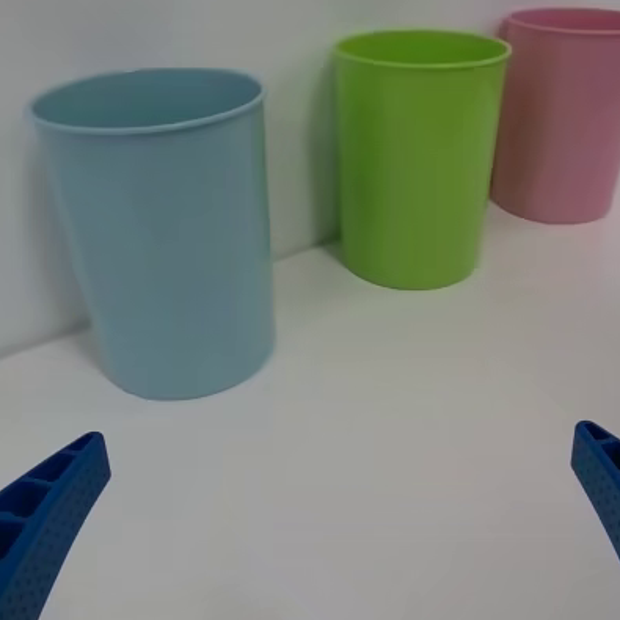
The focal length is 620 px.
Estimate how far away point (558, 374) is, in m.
0.510
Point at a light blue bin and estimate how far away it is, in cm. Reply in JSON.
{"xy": [164, 207], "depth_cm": 39.8}
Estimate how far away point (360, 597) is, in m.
0.349
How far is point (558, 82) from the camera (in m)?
0.663
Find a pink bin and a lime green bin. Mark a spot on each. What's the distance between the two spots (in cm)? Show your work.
Pink bin: pixel (568, 96), depth ~ 66.6 cm
Lime green bin: pixel (415, 134), depth ~ 53.5 cm
Difference across the image ~ 19.5 cm
Depth difference = 66.6 - 53.5 = 13.1 cm
Distance = sqrt(difference across the image**2 + depth difference**2) = sqrt(19.5**2 + 13.1**2) = 23.5 cm
